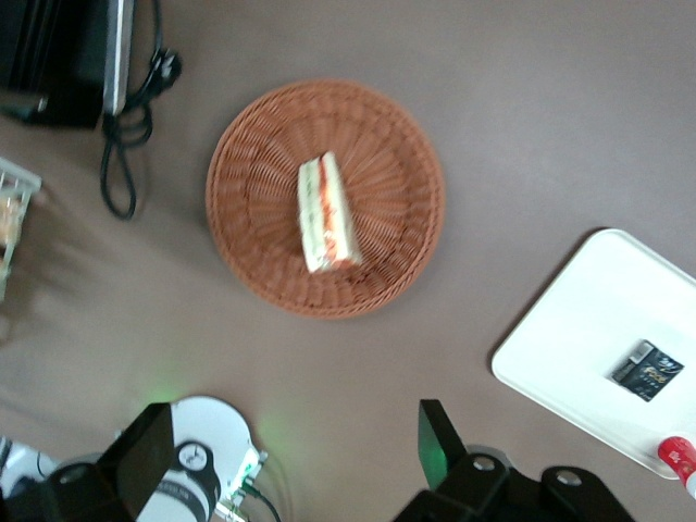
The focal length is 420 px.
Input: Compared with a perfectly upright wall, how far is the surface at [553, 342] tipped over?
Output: 90 deg
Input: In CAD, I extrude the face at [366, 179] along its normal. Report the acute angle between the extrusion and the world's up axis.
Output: 1 deg
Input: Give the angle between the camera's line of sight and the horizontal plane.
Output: 74 deg
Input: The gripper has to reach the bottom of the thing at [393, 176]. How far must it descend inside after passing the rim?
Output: 44 millimetres
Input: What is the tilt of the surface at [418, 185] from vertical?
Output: 32 deg
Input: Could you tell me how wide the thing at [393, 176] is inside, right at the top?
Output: 276 millimetres
